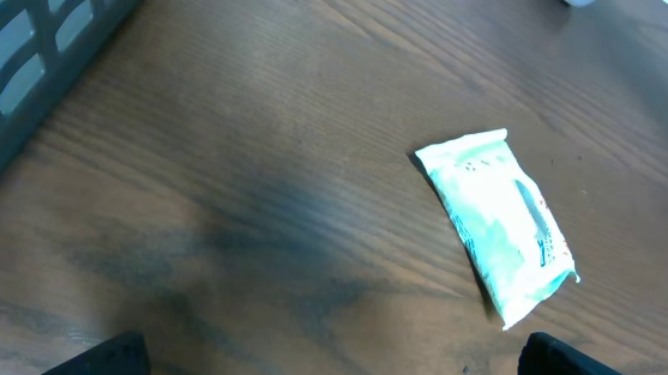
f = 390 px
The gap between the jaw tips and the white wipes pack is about 18.8 centimeters.
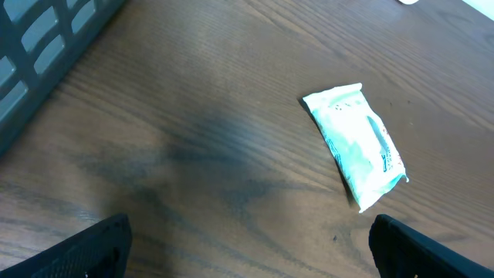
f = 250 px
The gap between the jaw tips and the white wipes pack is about 18.9 centimeters.
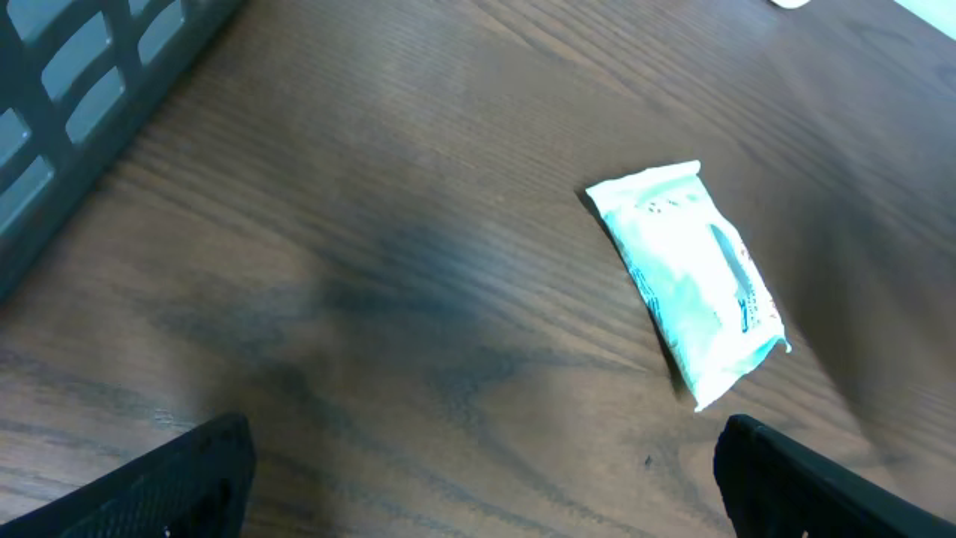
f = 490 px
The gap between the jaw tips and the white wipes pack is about 18.8 centimeters.
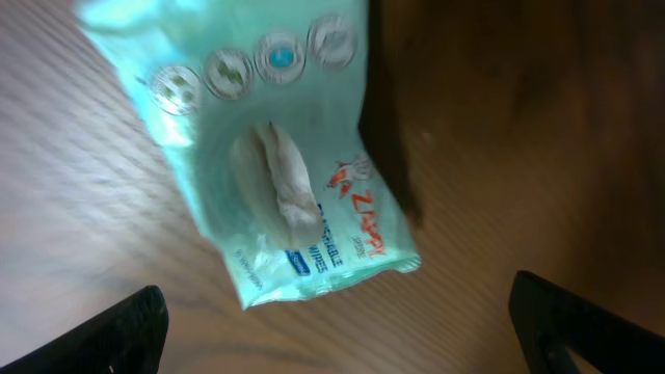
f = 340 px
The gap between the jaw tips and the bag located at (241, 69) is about 7.1 centimeters.
